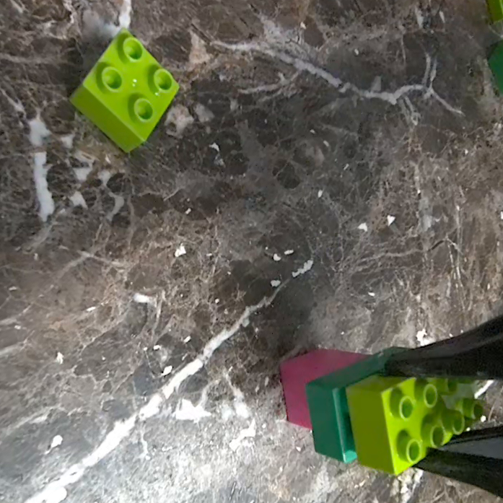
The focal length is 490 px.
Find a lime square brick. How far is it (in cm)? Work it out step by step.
Pixel: (127, 90)
Endpoints: (97, 125), (156, 61)
Size in the image = √((156 − 97)² + (125 − 61)²) = 87 px
Actual size ≈ 3.6 cm
Distance = focal length × actual size / size in the image = 490 × 3.6 / 87 = 20.3 cm
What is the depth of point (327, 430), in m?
0.22
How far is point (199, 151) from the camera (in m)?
0.24
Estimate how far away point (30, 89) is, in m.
0.20
